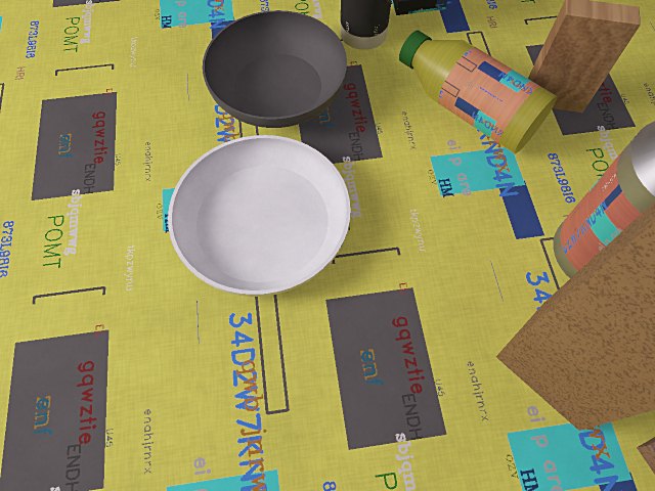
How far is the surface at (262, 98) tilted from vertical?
90°
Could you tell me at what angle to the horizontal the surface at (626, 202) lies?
89°
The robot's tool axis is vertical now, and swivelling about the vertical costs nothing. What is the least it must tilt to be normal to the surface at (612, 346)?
90°
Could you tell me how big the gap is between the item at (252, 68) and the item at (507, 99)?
4.8 centimetres
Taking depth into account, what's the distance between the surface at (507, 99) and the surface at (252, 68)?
22.7 centimetres
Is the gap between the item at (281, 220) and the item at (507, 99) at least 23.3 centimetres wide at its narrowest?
no
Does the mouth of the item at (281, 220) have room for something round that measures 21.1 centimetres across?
no
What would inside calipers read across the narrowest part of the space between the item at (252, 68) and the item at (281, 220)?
0.7 centimetres
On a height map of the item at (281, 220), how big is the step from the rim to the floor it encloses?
2.0 centimetres
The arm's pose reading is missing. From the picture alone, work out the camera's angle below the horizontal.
64°
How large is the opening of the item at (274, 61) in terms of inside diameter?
11.9 centimetres
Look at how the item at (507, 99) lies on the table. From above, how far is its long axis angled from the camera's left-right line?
42°
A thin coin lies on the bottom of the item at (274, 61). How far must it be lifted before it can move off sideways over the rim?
3.0 centimetres
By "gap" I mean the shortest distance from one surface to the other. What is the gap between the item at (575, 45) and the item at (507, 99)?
1.0 centimetres
